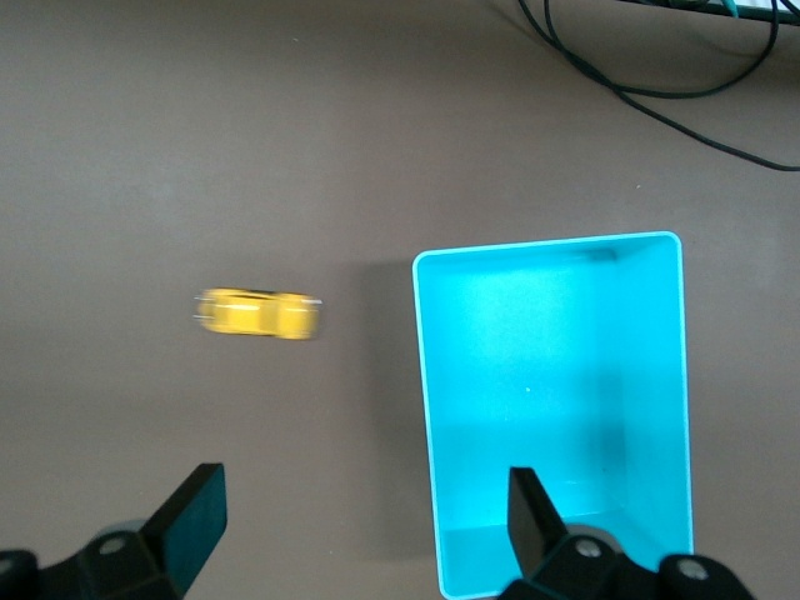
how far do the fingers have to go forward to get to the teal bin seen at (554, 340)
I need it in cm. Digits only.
36.0
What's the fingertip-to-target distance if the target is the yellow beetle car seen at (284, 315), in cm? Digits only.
35.2
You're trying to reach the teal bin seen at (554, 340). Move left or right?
right
